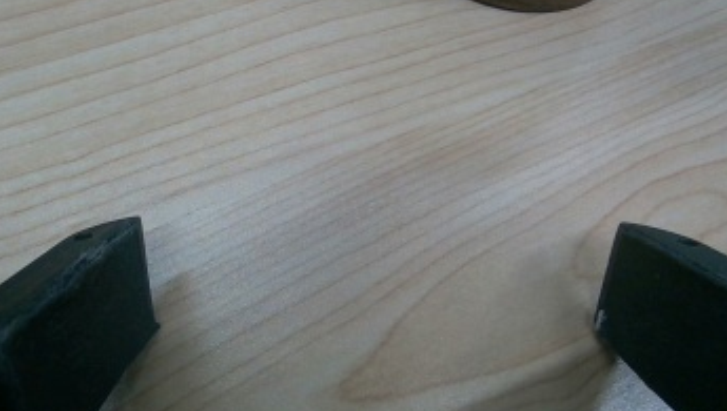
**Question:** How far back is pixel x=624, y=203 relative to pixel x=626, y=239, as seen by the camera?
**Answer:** 3.2 cm

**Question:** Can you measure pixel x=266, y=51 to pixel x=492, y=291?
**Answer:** 8.6 cm

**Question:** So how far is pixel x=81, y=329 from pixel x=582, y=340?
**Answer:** 9.2 cm

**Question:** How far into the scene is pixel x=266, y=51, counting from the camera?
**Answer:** 12.6 cm

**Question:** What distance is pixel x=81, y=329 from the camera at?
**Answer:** 6.0 cm

